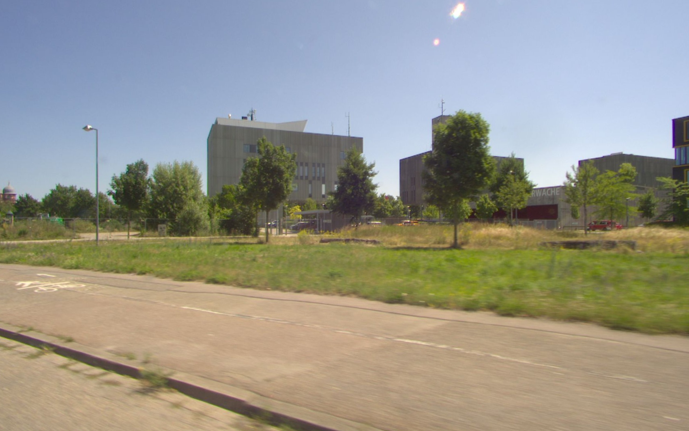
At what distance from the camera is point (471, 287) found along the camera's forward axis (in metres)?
7.62

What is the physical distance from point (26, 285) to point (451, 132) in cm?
1812

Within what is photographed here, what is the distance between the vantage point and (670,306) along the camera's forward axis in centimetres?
586

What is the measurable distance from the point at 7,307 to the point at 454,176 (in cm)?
1823

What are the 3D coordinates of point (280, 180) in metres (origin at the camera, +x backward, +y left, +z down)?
(-27.46, 4.40, -2.33)

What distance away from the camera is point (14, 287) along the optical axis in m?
8.50

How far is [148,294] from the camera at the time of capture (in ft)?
25.4

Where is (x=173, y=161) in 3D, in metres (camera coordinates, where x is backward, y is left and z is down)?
(-49.66, 21.19, -6.46)

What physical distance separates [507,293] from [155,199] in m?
48.0

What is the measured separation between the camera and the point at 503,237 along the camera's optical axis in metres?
22.5

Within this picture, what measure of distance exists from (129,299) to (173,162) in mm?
47126

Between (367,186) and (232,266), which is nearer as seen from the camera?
(232,266)

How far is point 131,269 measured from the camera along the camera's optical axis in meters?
10.8

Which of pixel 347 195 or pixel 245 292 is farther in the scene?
pixel 347 195

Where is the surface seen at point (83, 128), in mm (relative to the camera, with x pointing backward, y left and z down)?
(-25504, 16595, -5339)

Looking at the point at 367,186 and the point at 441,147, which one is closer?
the point at 441,147

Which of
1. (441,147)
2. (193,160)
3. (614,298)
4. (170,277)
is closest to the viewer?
(614,298)

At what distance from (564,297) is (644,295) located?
190cm

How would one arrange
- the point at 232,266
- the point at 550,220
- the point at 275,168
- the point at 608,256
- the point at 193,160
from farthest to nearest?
the point at 550,220 > the point at 193,160 > the point at 275,168 > the point at 608,256 > the point at 232,266

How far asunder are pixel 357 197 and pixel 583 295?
116 feet

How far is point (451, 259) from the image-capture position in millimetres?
13111

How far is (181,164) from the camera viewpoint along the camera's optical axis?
5014cm

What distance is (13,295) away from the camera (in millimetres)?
7745
